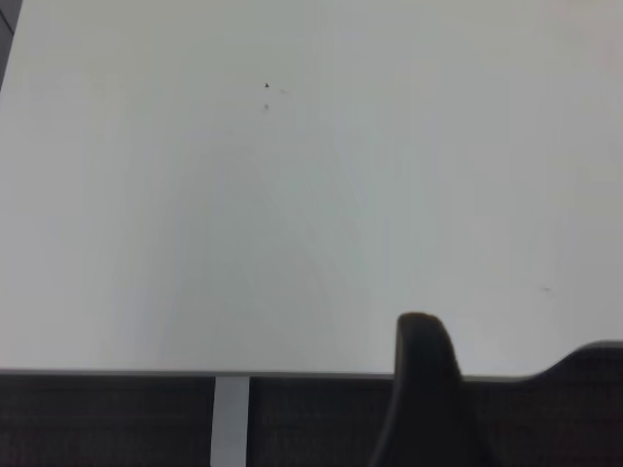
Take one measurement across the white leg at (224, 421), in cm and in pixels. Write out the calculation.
True size ≈ 6.1 cm
Opposite edges: (212, 421), (247, 422)
Size in the image = √((247 - 212)² + (422 - 421)²) = 35 px
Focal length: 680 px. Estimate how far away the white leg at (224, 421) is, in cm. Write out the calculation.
Depth = focal length · true size / size in the image = 680 · 6.1 / 35 = 118.5 cm
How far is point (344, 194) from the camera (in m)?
0.526
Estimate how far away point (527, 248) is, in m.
0.505
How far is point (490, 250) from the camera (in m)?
0.505
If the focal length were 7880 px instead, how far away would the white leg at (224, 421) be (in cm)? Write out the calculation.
Depth = focal length · true size / size in the image = 7880 · 6.1 / 35 = 1373.4 cm
